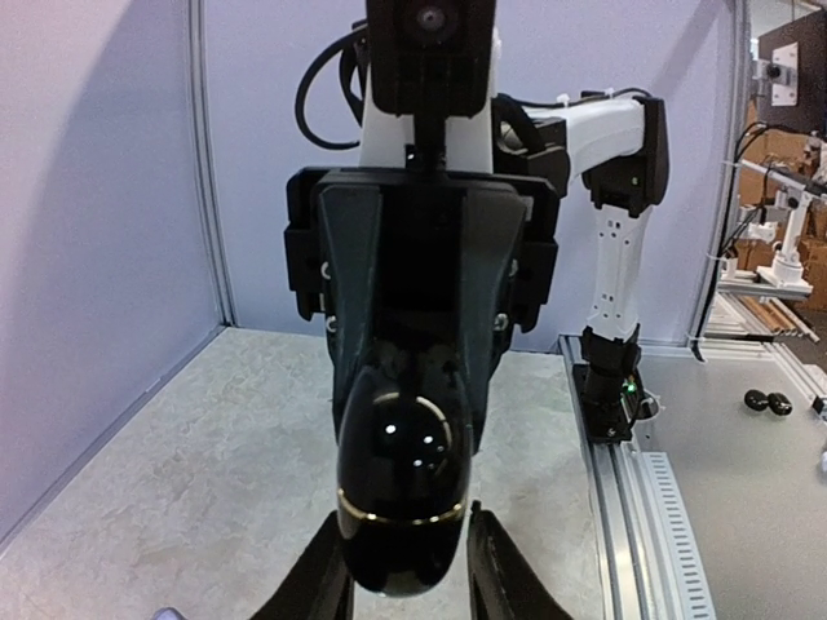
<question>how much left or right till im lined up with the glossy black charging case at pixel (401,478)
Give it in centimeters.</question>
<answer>Left: 0.2cm</answer>
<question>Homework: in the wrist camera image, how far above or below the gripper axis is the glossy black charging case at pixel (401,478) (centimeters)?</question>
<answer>Up: 2.8cm</answer>
